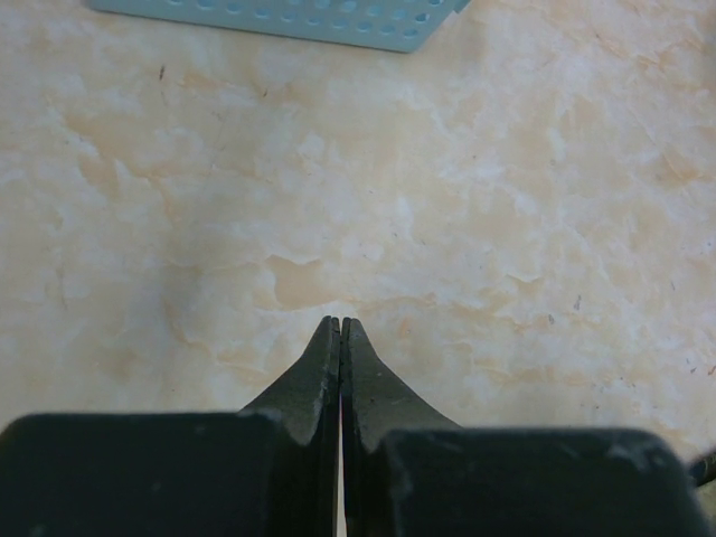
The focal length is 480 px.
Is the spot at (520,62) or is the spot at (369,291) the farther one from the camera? spot at (520,62)
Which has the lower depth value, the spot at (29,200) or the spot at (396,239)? spot at (29,200)
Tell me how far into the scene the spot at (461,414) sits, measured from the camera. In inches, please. 11.0
